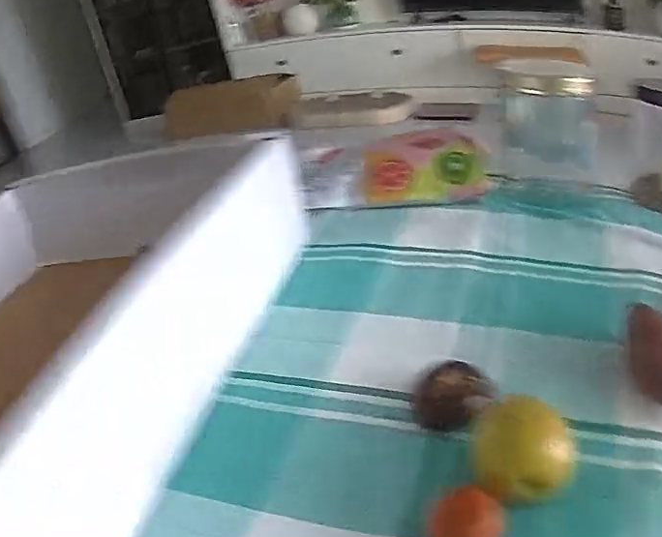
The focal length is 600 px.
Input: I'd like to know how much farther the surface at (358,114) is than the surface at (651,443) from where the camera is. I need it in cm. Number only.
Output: 231.6
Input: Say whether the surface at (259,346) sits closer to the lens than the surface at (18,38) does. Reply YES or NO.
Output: YES.
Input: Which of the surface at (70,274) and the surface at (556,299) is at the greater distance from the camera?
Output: surface at (70,274)
